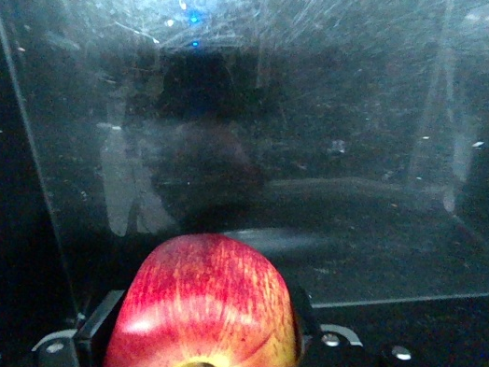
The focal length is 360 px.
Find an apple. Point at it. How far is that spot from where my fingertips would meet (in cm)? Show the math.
Where the fingertips would meet: at (207, 303), depth: about 16.4 cm
Apple: at (206, 318), depth: about 11.6 cm
Ahead = object depth - fingertip depth = 11.6 - 16.4 = -4.8 cm
Right of the fingertips: about 0.3 cm
Down from the fingertips: about -1.3 cm
Straight-line distance = sqrt(ahead^2 + right^2 + down^2) = sqrt((-4.8)^2 + 0.3^2 + (-1.3)^2) = 5.0 cm
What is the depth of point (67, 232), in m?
0.19
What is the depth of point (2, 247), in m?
0.15
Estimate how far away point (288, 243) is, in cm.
20.7
